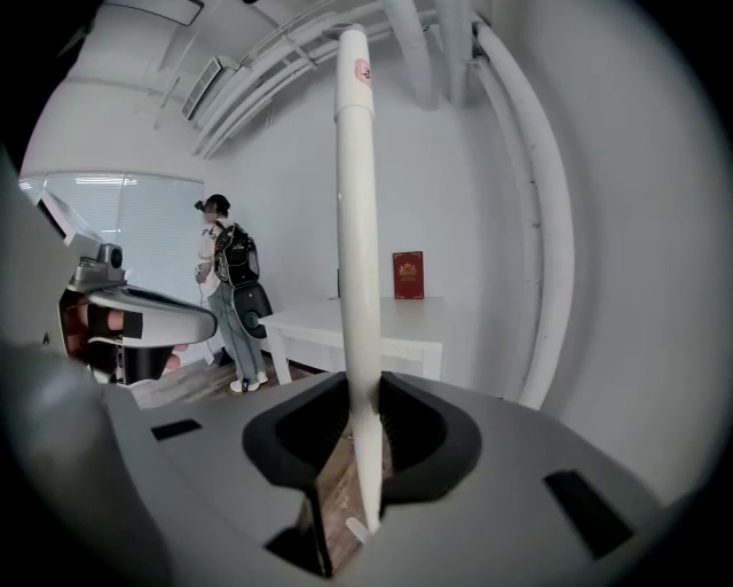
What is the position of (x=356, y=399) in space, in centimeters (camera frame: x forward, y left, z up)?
(9.7, 0.7, -6.8)

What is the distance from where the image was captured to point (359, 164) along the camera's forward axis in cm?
7.8

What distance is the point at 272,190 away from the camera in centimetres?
140.8

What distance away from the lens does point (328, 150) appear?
1109 millimetres

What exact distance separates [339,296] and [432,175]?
99.3 cm

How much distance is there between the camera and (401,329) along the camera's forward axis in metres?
0.53

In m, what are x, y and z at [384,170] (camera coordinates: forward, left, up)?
(0.976, -0.107, 0.767)

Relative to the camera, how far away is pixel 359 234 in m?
0.08

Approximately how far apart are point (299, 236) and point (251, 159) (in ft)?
4.45

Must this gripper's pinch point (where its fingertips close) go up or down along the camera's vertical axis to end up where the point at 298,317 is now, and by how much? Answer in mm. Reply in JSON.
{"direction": "down", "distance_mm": 72}

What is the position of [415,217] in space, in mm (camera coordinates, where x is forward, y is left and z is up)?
(950, -279, 427)

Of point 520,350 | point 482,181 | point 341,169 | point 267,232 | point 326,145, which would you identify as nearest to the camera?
point 341,169

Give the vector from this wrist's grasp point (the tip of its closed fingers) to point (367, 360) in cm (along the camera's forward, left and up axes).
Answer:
(-1.8, -0.7, 1.5)

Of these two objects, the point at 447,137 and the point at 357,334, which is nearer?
the point at 357,334

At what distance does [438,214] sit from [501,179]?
0.42m

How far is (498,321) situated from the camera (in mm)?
838

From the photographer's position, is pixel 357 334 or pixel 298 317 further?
pixel 298 317

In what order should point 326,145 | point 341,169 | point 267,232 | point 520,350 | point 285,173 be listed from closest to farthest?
1. point 341,169
2. point 520,350
3. point 326,145
4. point 285,173
5. point 267,232

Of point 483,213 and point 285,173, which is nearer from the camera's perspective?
point 483,213

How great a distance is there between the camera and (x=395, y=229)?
1010 millimetres

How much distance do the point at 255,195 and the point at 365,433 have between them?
7.065 ft

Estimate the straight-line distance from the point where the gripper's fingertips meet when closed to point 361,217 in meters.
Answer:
0.09

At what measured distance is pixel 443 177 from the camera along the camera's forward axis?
845 mm

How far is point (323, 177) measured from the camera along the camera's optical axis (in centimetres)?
115.9

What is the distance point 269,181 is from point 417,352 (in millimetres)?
1915

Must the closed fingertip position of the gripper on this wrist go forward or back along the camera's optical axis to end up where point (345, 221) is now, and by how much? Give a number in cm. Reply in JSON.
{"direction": "back", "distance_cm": 2.5}

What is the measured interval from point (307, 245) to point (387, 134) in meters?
1.00
